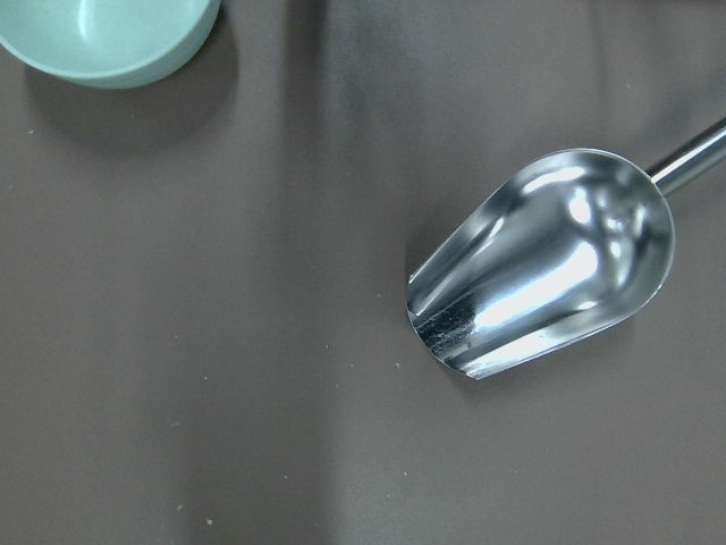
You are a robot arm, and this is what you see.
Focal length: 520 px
Need depth of point (39,32) from the camera.
301 millimetres
Point (296,43) is how far from the camera?
328 millimetres
Estimate how far from the lens point (78,497) is.
308 millimetres
Give the depth of point (453,452) relative to the camera.
308 millimetres
